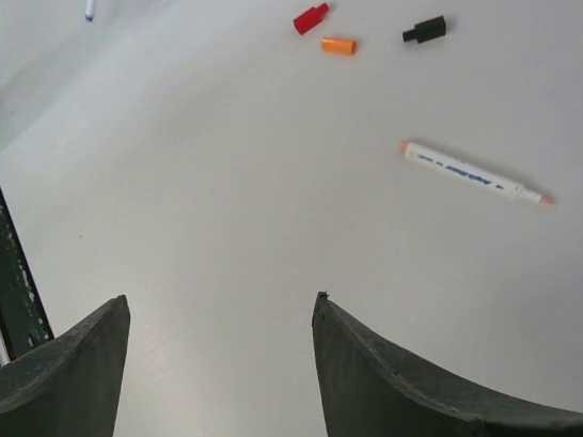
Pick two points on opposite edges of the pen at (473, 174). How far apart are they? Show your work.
Actual size ~ 11.3 cm
Edges: (399, 146), (549, 204)
Size in pixels = sqrt((549 - 399)**2 + (204 - 146)**2) = 161 px
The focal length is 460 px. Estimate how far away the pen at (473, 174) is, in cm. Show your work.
Depth = focal length * actual size / size in pixels = 460 * 11.3 / 161 = 32.3 cm
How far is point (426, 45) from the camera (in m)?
0.39
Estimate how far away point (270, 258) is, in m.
0.38
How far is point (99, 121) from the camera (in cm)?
50.5
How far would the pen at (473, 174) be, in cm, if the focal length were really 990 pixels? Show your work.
Depth = focal length * actual size / size in pixels = 990 * 11.3 / 161 = 69.5 cm
